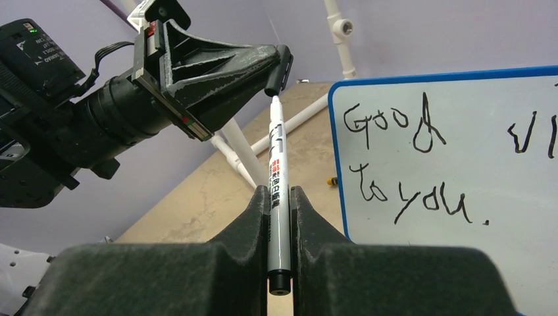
### Which is closer to where the photo was taken from, the surface at (15, 278) or the white marker at (278, 178)?
the white marker at (278, 178)

### Which is closer to where the photo was taken from, the surface at (100, 68) or the surface at (357, 47)?
the surface at (100, 68)

### Which is closer to where the photo was taken from, the surface at (81, 156) or the surface at (162, 198)?
the surface at (81, 156)

### Which is closer to where the photo was taken from, the surface at (129, 37) or the surface at (300, 231)?
the surface at (300, 231)

### Report the point-to-point distance between the white marker at (278, 178) and the surface at (162, 198).
27.9 in

